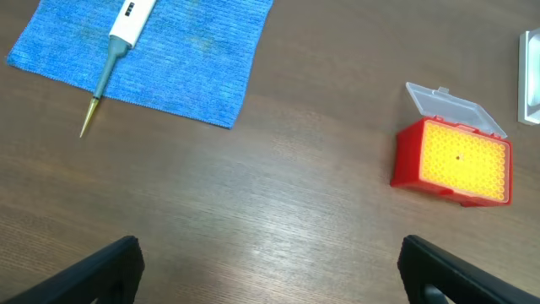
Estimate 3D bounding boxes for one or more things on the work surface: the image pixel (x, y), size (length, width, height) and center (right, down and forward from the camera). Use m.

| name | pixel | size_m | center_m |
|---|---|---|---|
| red pipette tip box | [467, 161] | [0.172, 0.152, 0.060] | [0.254, -0.013, 0.373] |

